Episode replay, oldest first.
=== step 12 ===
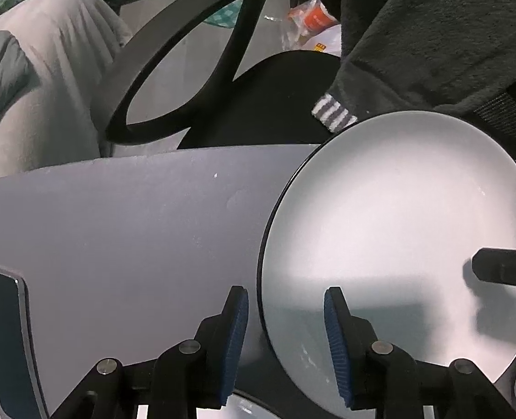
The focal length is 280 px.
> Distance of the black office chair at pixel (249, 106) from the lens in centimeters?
39.6
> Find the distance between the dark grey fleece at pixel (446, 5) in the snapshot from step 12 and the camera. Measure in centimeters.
20.9
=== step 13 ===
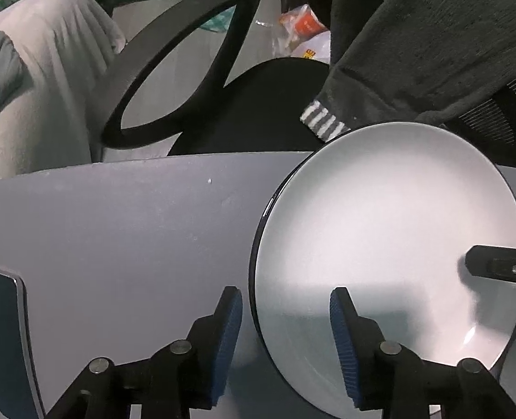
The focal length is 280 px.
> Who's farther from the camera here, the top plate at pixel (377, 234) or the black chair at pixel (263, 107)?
black chair
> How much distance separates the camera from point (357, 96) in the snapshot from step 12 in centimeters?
38.2
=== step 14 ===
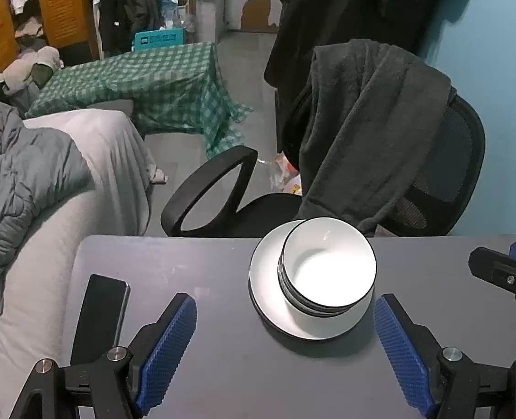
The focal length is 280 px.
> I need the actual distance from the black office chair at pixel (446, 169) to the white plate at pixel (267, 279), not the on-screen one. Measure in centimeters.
41.7
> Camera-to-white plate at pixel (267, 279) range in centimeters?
35.6
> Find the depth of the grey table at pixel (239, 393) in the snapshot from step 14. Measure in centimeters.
30.8
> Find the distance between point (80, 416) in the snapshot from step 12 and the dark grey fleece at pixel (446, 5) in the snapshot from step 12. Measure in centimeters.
43.2
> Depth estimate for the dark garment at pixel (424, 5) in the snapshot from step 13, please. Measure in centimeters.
23.0
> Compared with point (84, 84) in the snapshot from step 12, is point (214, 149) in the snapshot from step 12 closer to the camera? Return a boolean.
True
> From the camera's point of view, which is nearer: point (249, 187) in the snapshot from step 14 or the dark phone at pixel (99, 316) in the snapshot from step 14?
dark phone at pixel (99, 316) in the snapshot from step 14
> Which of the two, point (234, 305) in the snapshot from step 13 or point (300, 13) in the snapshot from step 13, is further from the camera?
point (300, 13) in the snapshot from step 13
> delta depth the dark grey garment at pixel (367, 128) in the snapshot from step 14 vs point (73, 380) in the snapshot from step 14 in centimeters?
45.7
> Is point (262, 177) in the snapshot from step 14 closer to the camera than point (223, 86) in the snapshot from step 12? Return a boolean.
False
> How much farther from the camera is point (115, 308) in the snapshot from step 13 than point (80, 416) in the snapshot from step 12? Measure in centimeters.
11.4
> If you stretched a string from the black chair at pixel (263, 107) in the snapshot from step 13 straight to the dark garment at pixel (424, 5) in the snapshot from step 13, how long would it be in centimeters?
27.8
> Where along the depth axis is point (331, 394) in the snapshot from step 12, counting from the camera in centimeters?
11.2
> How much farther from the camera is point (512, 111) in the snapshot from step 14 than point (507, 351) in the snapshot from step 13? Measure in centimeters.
28.5
